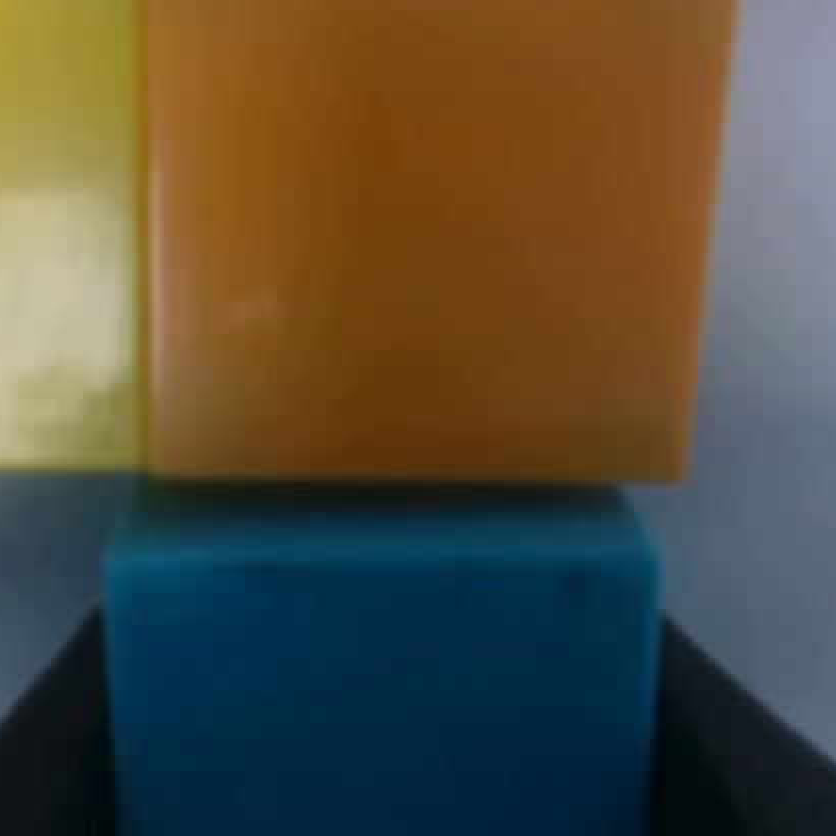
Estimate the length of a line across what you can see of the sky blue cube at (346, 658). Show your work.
Real span ≈ 4.2 cm
Opposite edges: (106, 658), (658, 658)
Apparent span = 658 - 106 = 552 px
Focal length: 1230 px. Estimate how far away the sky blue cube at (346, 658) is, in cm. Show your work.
Distance = focal length · real span / apparent span = 1230 · 4.2 / 552 = 9.4 cm
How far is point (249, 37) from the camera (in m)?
0.092
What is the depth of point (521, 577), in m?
0.093
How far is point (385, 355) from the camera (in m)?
0.094
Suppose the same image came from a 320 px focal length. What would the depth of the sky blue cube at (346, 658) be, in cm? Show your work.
Distance = focal length · real span / apparent span = 320 · 4.2 / 552 = 2.4 cm
